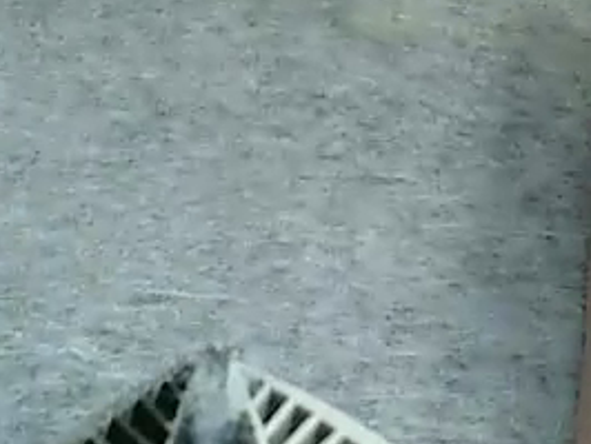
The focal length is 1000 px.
depth at the spot at (565, 251)	0.275 metres
depth at the spot at (463, 129)	0.304 metres
depth at the spot at (105, 169)	0.274 metres
